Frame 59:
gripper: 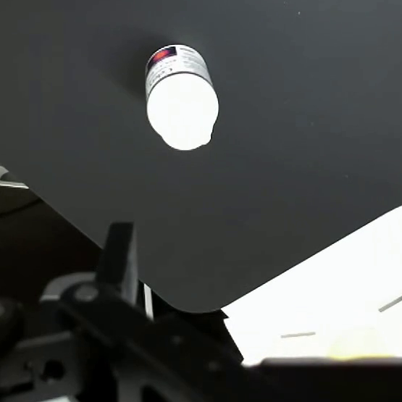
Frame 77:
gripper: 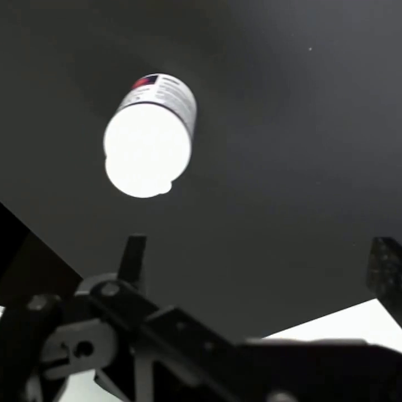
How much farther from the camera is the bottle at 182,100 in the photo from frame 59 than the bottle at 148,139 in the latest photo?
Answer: 6.0 inches
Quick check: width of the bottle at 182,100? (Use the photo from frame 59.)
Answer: 2.1 inches
